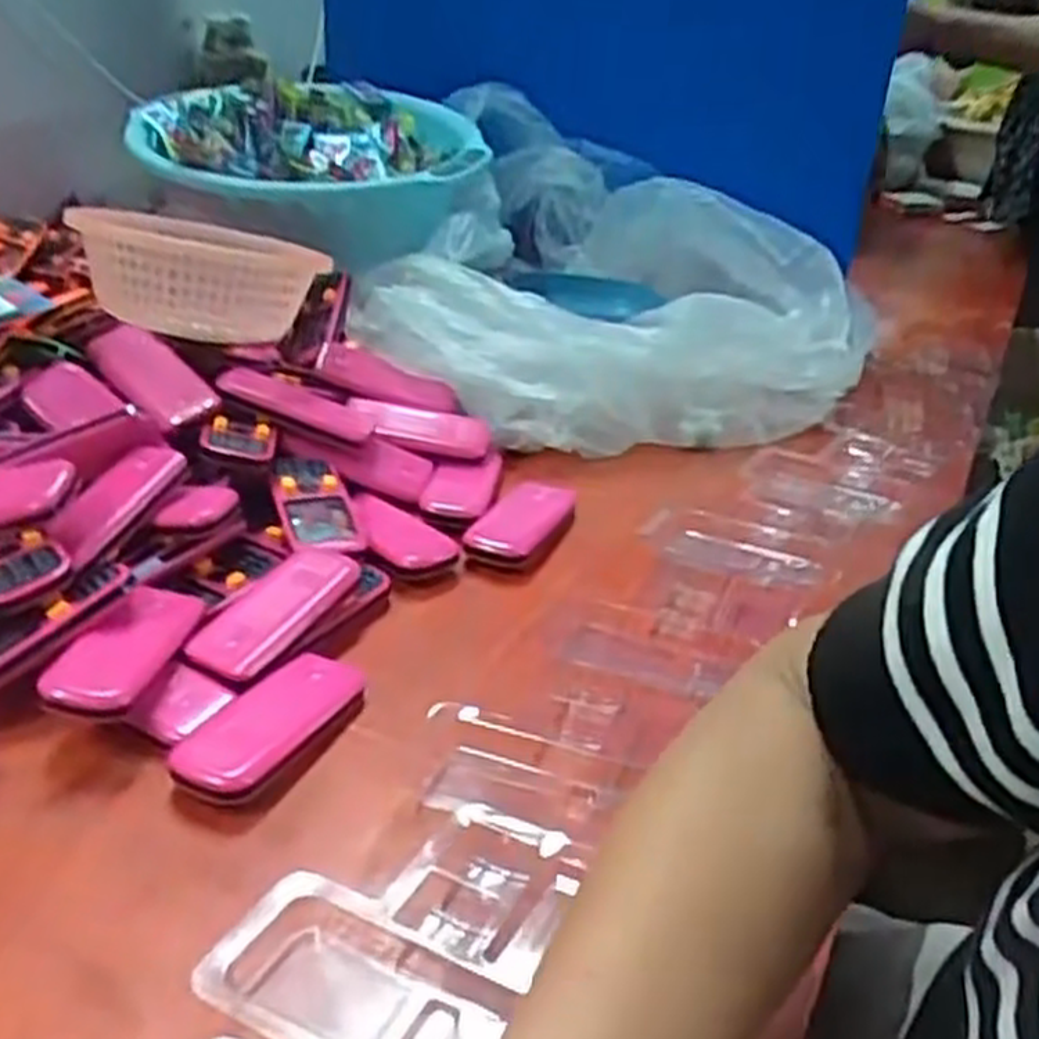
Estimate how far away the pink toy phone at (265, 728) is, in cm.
50.7
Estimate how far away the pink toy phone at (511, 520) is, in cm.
69.6
